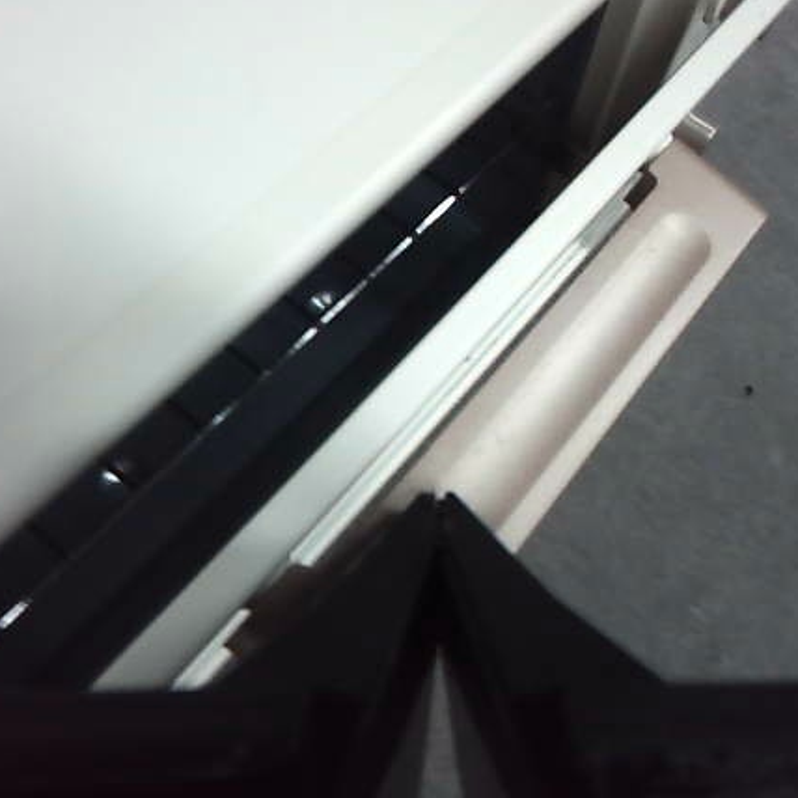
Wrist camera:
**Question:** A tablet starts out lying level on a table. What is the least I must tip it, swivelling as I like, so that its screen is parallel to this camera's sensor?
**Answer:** 24 deg.

